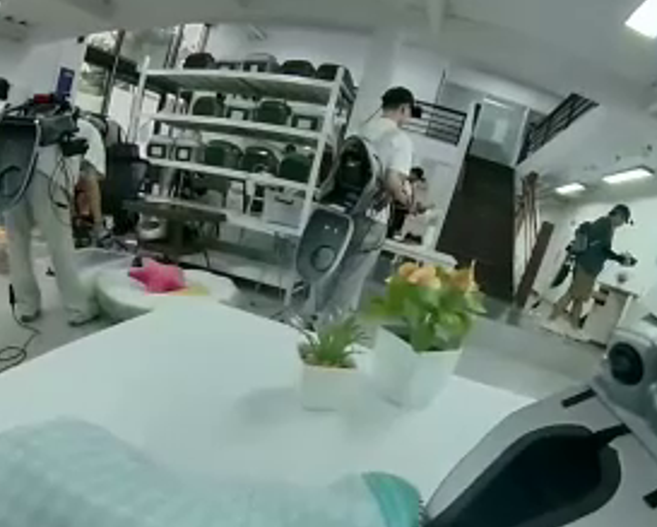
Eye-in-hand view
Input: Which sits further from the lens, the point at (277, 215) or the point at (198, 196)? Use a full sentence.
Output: Of the pair the point at (198, 196) and the point at (277, 215), the one farther out is the point at (198, 196).
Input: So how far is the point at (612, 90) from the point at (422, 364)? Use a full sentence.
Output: The direct distance between the point at (612, 90) and the point at (422, 364) works out to 3.78 metres.
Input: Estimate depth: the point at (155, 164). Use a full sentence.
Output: The point at (155, 164) is at a depth of 3.45 metres.
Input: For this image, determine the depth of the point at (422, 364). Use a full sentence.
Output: Relative to the camera, the point at (422, 364) sits at a depth of 0.32 metres.
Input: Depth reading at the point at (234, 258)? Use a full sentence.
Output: The camera is separated from the point at (234, 258) by 3.52 metres.
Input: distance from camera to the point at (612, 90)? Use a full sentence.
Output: From where the picture was taken, the point at (612, 90) is about 2.70 metres away.
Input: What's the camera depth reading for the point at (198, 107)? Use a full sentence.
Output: The point at (198, 107) is at a depth of 3.41 metres.
